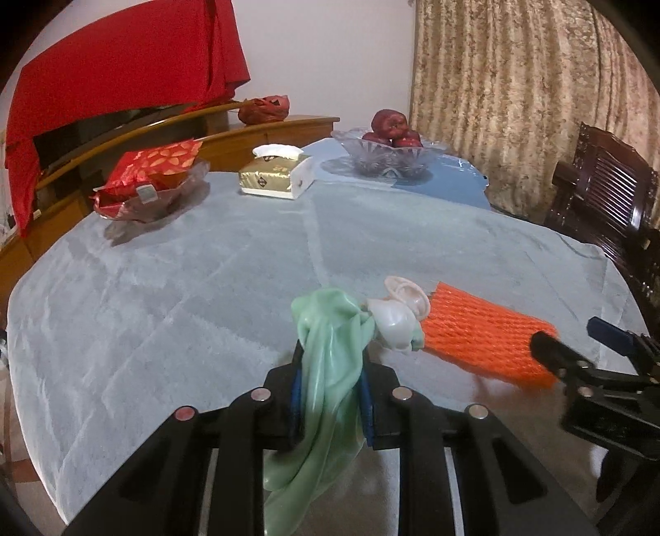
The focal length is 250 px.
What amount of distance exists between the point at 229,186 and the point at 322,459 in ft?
1.677

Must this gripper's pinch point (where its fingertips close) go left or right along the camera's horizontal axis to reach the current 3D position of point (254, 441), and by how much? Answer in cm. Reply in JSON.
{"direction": "left", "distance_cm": 2.0}

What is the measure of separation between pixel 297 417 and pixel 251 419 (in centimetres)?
1.7

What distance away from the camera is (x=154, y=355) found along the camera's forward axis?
17.2cm

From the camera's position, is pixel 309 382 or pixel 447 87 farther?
pixel 447 87

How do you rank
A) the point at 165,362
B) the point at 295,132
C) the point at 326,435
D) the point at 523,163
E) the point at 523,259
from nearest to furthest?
1. the point at 326,435
2. the point at 165,362
3. the point at 523,259
4. the point at 295,132
5. the point at 523,163

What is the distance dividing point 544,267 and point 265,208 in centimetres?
42.6

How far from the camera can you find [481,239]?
30.2 centimetres

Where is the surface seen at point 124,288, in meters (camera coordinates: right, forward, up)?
(-0.253, 0.235, -0.010)

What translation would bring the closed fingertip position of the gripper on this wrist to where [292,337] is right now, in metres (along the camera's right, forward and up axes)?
(-0.030, 0.064, -0.011)

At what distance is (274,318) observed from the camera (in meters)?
0.210

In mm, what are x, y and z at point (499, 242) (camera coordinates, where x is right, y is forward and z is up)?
(236, 294, 53)

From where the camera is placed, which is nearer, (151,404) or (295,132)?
(151,404)

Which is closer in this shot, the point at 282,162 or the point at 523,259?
the point at 523,259

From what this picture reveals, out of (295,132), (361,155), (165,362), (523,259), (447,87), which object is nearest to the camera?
(165,362)

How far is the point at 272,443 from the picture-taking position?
0.063 meters

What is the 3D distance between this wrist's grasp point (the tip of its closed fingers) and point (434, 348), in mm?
91

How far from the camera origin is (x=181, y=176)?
0.344m

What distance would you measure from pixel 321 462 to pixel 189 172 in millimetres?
448

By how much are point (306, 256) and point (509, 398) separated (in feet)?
0.791

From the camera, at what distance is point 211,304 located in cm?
22.0

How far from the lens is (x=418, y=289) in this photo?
14.2cm

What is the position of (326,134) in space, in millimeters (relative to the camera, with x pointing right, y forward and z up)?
(-19, 1179, 771)

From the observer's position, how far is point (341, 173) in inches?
20.56

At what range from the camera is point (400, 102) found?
5.929 ft

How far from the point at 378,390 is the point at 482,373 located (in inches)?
5.31

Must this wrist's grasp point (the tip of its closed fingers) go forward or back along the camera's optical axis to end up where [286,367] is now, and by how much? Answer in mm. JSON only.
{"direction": "back", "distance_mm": 38}
